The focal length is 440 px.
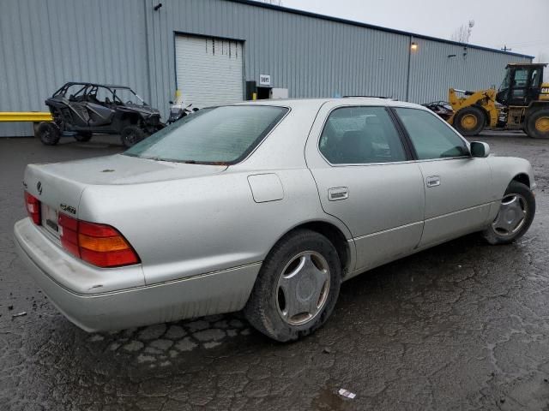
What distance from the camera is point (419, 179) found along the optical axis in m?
3.23

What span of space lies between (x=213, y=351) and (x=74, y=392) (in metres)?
0.75

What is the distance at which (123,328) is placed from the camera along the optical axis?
210 cm

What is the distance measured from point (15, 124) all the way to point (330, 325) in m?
14.7

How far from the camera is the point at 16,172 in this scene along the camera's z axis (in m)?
8.45

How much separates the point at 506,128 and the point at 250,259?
18998 mm

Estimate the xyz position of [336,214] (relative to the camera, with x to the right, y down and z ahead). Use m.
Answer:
(0.38, 0.05, 2.67)

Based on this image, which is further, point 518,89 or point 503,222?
point 518,89

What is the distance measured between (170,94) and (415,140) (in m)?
14.0

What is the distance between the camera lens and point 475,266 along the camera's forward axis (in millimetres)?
3869

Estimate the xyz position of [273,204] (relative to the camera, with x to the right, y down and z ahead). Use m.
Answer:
(-0.01, -0.01, 2.37)

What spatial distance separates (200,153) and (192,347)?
116cm

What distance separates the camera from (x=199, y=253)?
7.01 feet

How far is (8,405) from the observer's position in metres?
2.09

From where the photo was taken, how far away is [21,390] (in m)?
2.20

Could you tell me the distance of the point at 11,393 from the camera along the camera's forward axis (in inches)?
85.4

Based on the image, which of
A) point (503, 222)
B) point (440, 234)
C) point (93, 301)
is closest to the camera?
point (93, 301)

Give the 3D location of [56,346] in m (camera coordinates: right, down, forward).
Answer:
(-1.29, 0.84, 2.61)

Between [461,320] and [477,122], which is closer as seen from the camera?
[461,320]

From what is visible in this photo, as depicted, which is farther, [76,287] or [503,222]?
[503,222]

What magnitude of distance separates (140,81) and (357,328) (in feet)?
47.8

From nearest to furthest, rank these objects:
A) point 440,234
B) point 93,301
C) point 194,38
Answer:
point 93,301 → point 440,234 → point 194,38

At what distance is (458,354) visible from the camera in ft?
8.26
